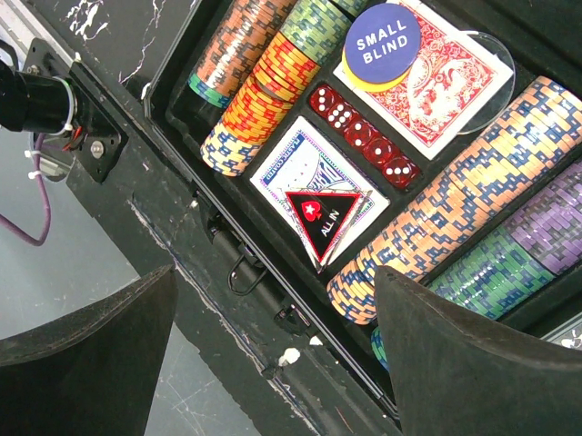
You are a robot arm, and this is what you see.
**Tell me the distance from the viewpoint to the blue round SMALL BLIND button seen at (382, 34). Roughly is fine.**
247 millimetres

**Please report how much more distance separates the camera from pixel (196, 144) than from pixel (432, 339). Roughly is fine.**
225 millimetres

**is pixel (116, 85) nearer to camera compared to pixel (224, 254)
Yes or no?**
No

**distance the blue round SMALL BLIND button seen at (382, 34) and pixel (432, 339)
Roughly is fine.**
211 millimetres

